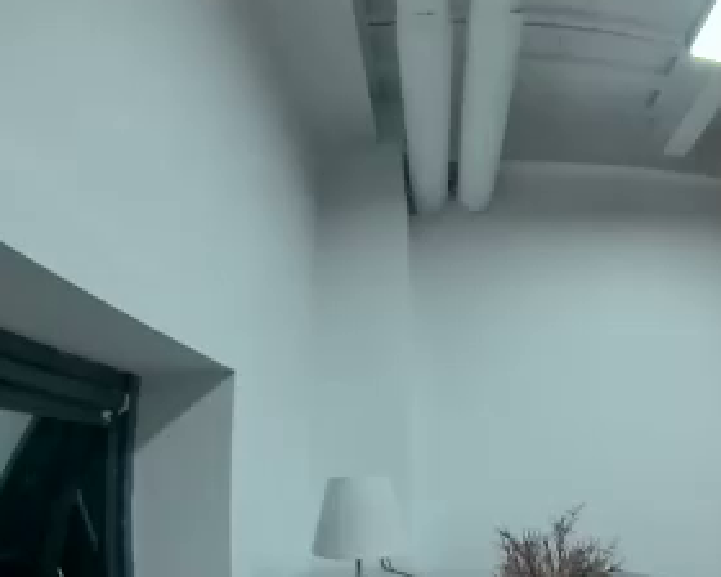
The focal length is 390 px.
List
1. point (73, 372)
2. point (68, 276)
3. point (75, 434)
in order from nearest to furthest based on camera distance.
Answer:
point (68, 276) < point (73, 372) < point (75, 434)

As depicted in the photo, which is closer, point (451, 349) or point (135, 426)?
point (135, 426)

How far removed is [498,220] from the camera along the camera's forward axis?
1.828 m

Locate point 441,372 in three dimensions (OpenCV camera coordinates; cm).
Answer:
(33.2, 34.0, 154.5)

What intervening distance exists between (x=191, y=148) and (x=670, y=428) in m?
1.907

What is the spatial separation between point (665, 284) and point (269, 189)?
1.758 meters

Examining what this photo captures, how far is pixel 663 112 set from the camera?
1801 mm

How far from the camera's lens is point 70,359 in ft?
2.368

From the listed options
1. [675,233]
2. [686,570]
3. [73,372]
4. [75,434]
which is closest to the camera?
[73,372]

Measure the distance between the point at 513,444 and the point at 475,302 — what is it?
0.634 m

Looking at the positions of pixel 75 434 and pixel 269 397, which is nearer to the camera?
pixel 75 434

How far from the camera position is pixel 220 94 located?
912mm

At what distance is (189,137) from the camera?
77.1 cm

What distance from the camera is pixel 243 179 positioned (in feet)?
3.367

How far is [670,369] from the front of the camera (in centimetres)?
136.5

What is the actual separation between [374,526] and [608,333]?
137.9 cm

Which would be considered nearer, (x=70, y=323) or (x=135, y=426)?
(x=70, y=323)

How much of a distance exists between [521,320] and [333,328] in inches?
31.53

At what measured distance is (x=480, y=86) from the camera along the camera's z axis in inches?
50.80

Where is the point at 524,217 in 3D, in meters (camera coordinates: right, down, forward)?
(0.781, -0.367, 1.814)

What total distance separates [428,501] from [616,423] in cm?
84.9

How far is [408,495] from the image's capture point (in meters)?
1.224

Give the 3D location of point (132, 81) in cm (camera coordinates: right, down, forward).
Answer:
(-37.3, -35.0, 59.5)
